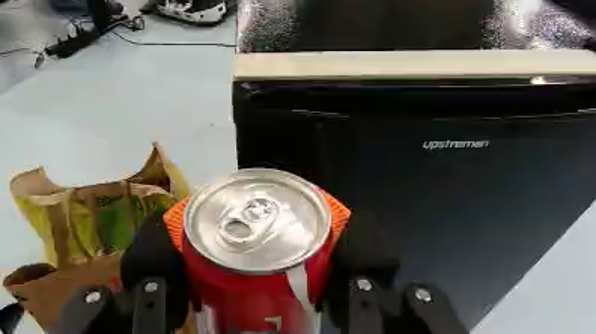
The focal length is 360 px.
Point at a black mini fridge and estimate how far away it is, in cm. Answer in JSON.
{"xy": [440, 97], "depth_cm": 37.1}
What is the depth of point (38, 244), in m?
1.121
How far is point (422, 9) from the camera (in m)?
0.516
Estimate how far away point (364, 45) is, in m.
0.434
